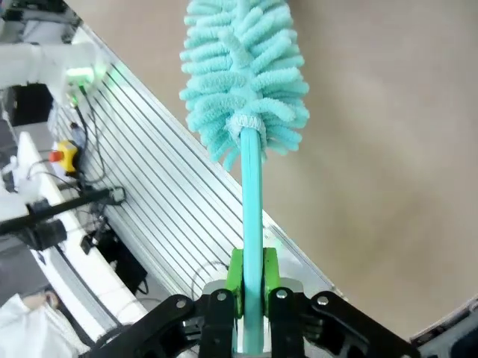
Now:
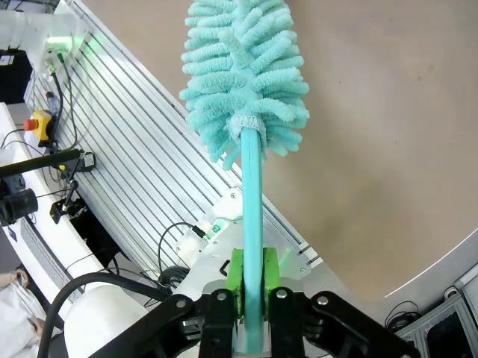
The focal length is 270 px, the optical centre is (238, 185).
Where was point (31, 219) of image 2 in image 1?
[61, 247]
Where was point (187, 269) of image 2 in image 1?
hidden
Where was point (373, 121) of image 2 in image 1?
[412, 175]
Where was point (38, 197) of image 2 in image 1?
[68, 231]
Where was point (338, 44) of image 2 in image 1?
[378, 94]
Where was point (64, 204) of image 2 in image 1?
[94, 237]
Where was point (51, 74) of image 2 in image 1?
[74, 107]
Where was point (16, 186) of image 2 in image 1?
[44, 215]
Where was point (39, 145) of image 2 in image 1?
[66, 175]
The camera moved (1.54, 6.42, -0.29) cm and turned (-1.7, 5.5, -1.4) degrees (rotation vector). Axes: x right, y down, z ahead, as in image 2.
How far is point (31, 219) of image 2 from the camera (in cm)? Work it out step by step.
Same point in image 1: (61, 247)
Lens distortion: too large to triangulate
Estimated depth ≈ 73.6 cm
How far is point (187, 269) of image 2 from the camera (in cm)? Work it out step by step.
Same point in image 1: hidden, so can't triangulate
Estimated depth ≈ 64.8 cm
